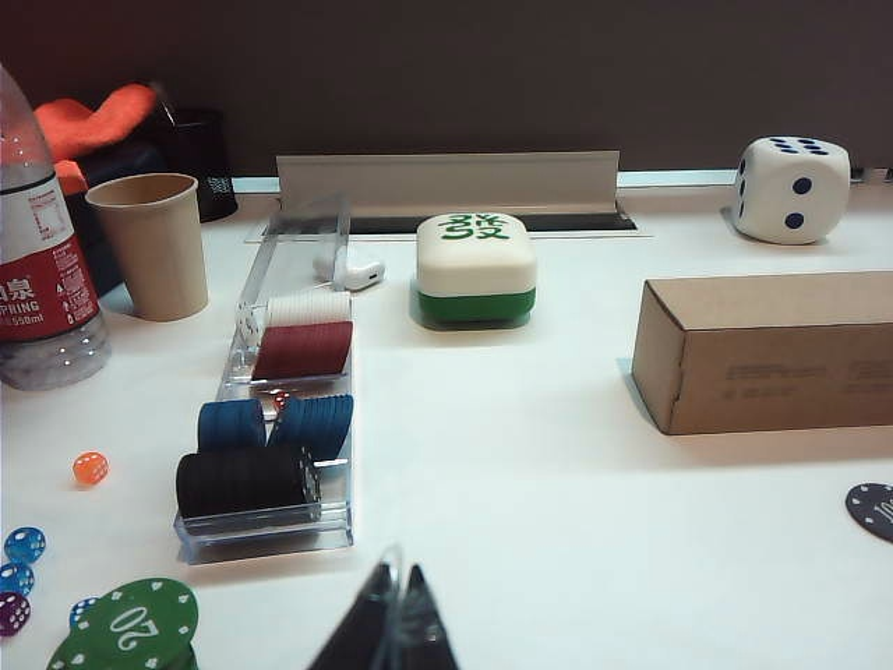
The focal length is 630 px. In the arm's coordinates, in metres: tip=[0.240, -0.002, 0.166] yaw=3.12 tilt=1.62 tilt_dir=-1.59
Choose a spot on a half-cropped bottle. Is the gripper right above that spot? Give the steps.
Half-cropped bottle: pixel (38, 267)
Spot straight below the gripper: below the image
Offset right in the image ≈ -0.238 m
Offset up in the image ≈ 0.275 m
Image right, in the arm's axes = (cos(yaw), sin(yaw)) = (cos(3.12), sin(3.12)) = (-1.000, 0.022)
Image up, in the arm's axes = (-sin(yaw), cos(yaw)) = (-0.022, -1.000)
Move = offset right × image right + offset up × image up = -0.238 × (-1.000, 0.022) + 0.275 × (-0.022, -1.000) = (0.232, -0.280) m
New position = tip + move = (0.240, -0.002) + (0.232, -0.280) = (0.472, -0.282) m
Length of the move = √(0.232² + (-0.280)²) = 0.364 m
Lined up (within 0.02 m)? 0.364 ≥ 0.02, so no
